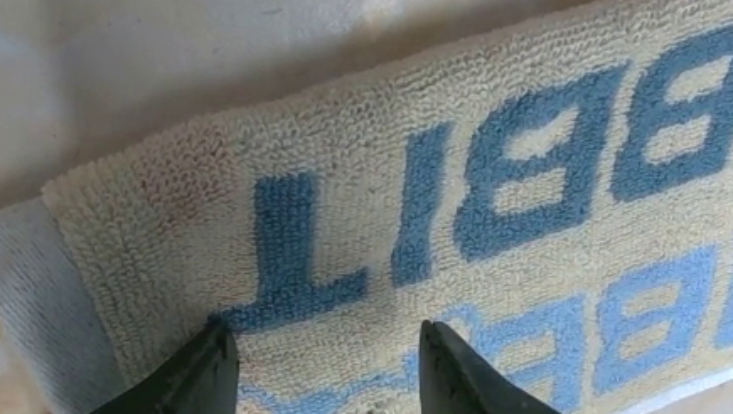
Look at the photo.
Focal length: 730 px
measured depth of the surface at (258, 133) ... 5 in
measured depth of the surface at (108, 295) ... 5 in
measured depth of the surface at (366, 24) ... 5 in
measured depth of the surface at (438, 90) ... 5 in
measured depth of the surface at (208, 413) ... 4 in
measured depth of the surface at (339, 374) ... 7 in
